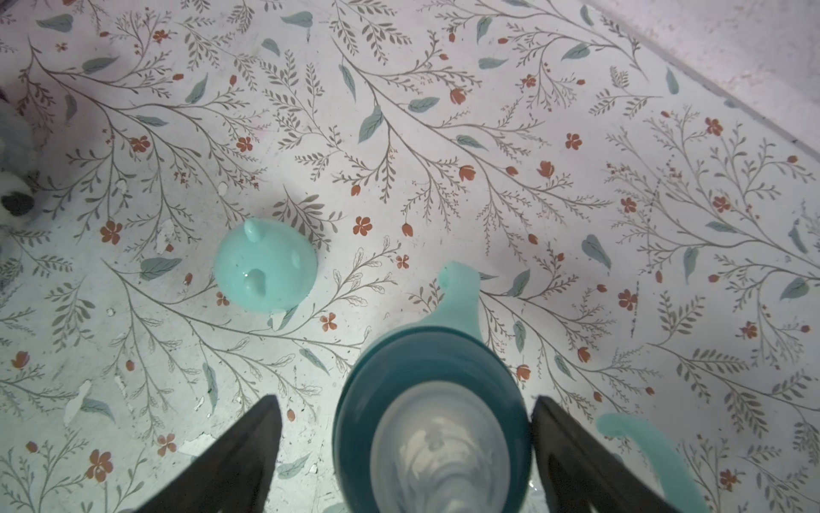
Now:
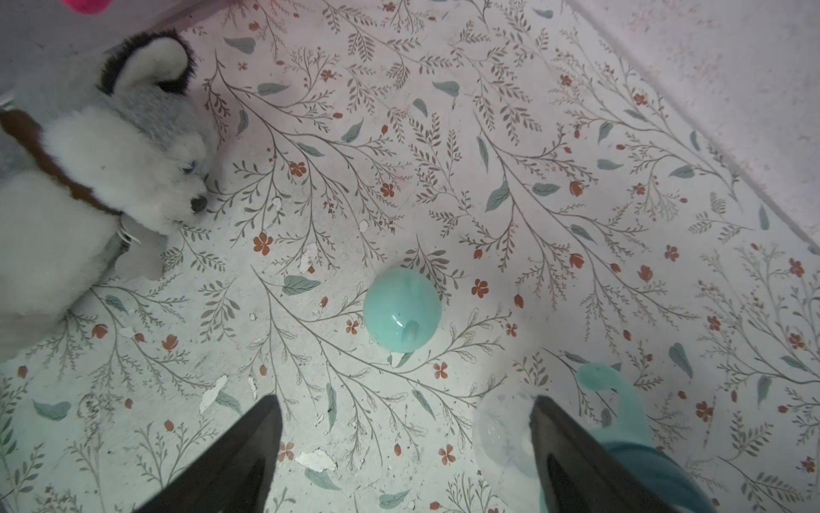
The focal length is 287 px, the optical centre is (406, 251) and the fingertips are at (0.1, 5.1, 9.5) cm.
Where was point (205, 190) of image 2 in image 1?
[24, 187]
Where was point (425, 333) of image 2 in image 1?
[281, 283]
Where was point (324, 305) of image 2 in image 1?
[189, 283]
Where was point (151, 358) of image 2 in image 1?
[2, 381]
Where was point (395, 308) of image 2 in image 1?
[236, 264]
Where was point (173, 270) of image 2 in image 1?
[13, 282]
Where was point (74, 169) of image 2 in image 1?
out of view
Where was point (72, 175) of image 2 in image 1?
out of view
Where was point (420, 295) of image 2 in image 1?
[260, 241]
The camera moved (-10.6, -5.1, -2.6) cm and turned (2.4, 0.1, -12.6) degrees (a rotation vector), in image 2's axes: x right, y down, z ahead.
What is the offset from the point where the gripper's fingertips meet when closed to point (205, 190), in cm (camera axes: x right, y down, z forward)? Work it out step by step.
In image 1: (24, 187)
Lens distortion: small
Corrected for the turn = (24, 187) rotated by (-2.4, -0.1, 12.6) degrees = (50, 119)
Shift in x = 50 − 205 = -155 px
Pixels from centre = 50 − 406 = -356 px
Depth = (focal length × move right − pixels from centre × move ahead) / shift = (287 × (-10.6) − (-356) × (-2.6)) / (-155) = (-3042.2 − 925.6) / (-155) = -3967.8 / (-155) = 25.6 cm
Right of the camera ≈ -18.0 cm
Down from the camera ≈ -5.1 cm
From the fingertips = (right, down, depth) − fingertips = (-18.0, -5.1, 25.6) − (0.1, 5.1, 9.5) = (-18.1, -10.2, 16.1) cm
Would closing now pinch that exact spot? no
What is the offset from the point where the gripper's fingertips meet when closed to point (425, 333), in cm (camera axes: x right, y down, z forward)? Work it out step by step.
In image 1: (281, 283)
Lens distortion: small
Corrected for the turn = (281, 283) rotated by (-2.4, -0.1, 12.6) degrees = (275, 267)
Shift in x = 275 − 425 = -150 px
Pixels from centre = 275 − 406 = -131 px
Depth = (focal length × move right − pixels from centre × move ahead) / shift = (287 × (-10.6) − (-131) × (-2.6)) / (-150) = (-3042.2 − 340.6) / (-150) = -3382.8 / (-150) = 22.6 cm
Right of the camera ≈ 1.5 cm
Down from the camera ≈ 6.0 cm
From the fingertips = (right, down, depth) − fingertips = (1.5, 6.0, 22.6) − (0.1, 5.1, 9.5) = (1.4, 0.9, 13.1) cm
Would closing now pinch that exact spot? no
